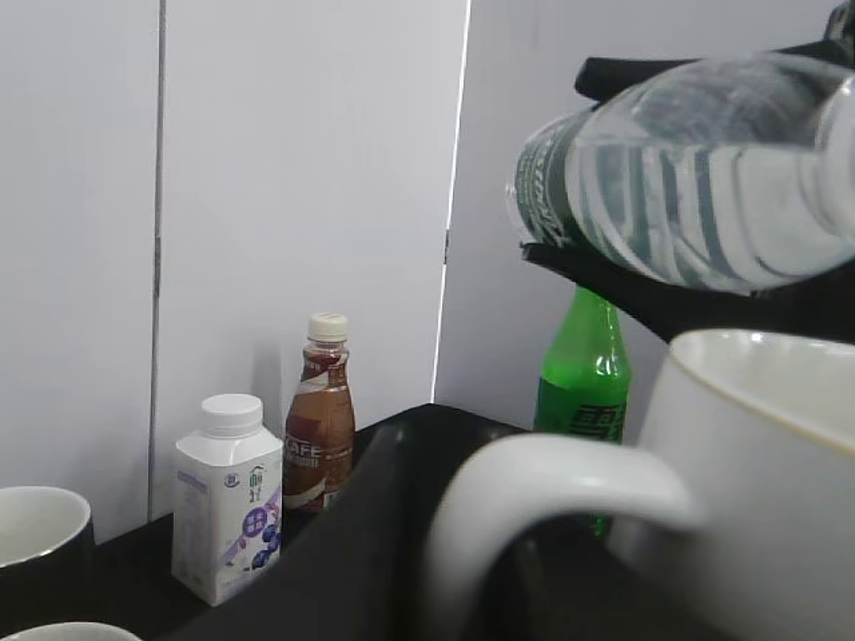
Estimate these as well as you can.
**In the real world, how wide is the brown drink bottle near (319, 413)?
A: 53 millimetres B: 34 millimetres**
A

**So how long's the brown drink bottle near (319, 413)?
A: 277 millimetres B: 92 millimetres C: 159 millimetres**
C

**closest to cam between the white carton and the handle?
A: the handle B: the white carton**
A

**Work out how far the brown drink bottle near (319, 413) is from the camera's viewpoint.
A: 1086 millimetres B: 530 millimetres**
B

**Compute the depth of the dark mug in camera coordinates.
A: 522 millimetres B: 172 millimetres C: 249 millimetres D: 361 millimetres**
D

